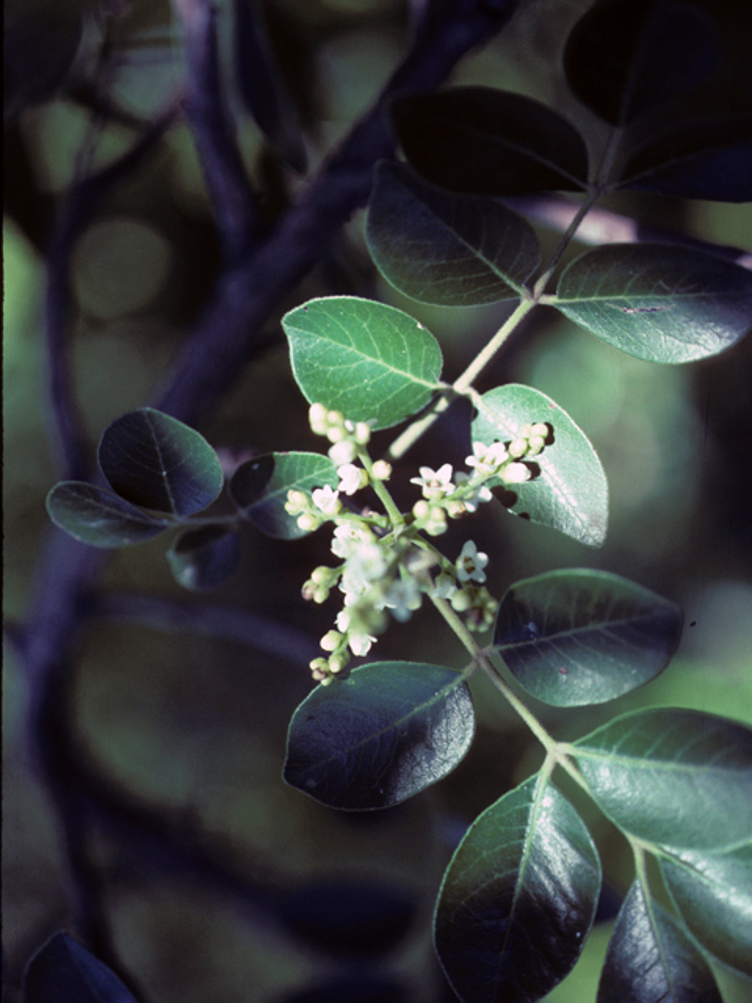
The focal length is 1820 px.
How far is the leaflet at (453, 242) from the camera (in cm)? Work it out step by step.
Endpoints: (369, 207), (534, 270)
Actual size ~ 2.4 cm
Size in the image = sqrt((534 - 369)**2 + (270 - 207)**2) = 177 px
Depth = focal length * actual size / size in the image = 1820 * 2.4 / 177 = 24.7 cm
